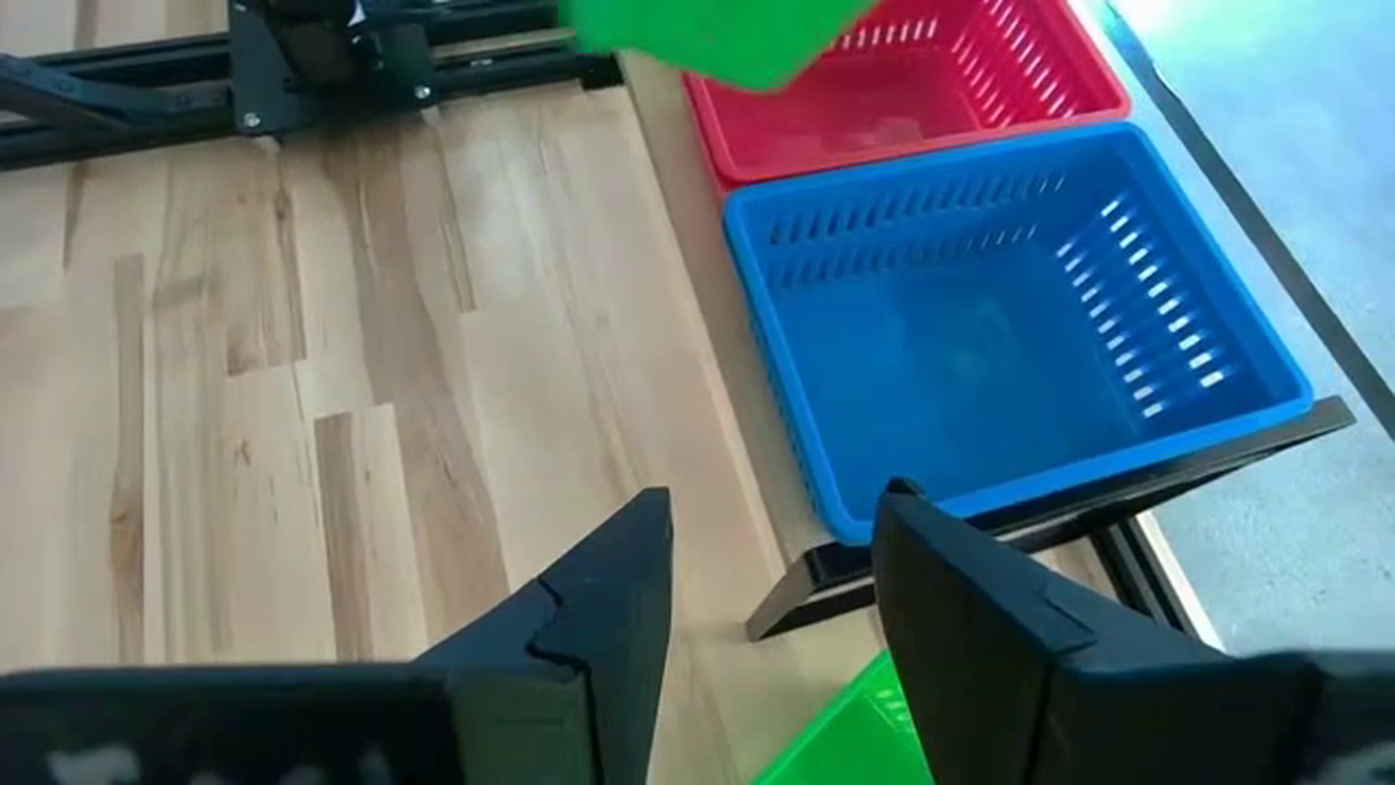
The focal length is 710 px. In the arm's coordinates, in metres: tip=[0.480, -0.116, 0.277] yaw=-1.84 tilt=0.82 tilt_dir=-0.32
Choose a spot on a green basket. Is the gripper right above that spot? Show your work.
Green basket: pixel (859, 744)
Going straight down, the gripper lands at: (701, 673)
Gap right in the image ~ 0.080 m
Gap up in the image ~ -0.033 m
Image right, in the arm's axes = (cos(yaw), sin(yaw)) = (cos(-1.84), sin(-1.84)) = (-0.266, -0.964)
Image up, in the arm's axes = (-sin(yaw), cos(yaw)) = (0.964, -0.266)
Move = gap right * image right + gap up * image up = 0.080 * (-0.266, -0.964) + (-0.033) * (0.964, -0.266) = (-0.053, -0.068) m
Target = tip + move = (0.480, -0.116) + (-0.053, -0.068) = (0.427, -0.184) m
Distance to move = sqrt((-0.053)**2 + (-0.068)**2) = 0.086 m
Lined up (within 0.02 m)? 0.086 >= 0.02, so no
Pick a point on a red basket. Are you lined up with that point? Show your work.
Red basket: pixel (951, 73)
Going straight down, the gripper lands at: (701, 673)
Gap right in the image ~ 0.125 m
Gap up in the image ~ 0.295 m
Image right, in the arm's axes = (cos(yaw), sin(yaw)) = (cos(-1.84), sin(-1.84)) = (-0.266, -0.964)
Image up, in the arm's axes = (-sin(yaw), cos(yaw)) = (0.964, -0.266)
Move = gap right * image right + gap up * image up = 0.125 * (-0.266, -0.964) + 0.295 * (0.964, -0.266) = (0.251, -0.199) m
Target = tip + move = (0.480, -0.116) + (0.251, -0.199) = (0.731, -0.315) m
Distance to move = sqrt(0.251**2 + (-0.199)**2) = 0.320 m
Lined up (within 0.02 m)? 0.320 >= 0.02, so no
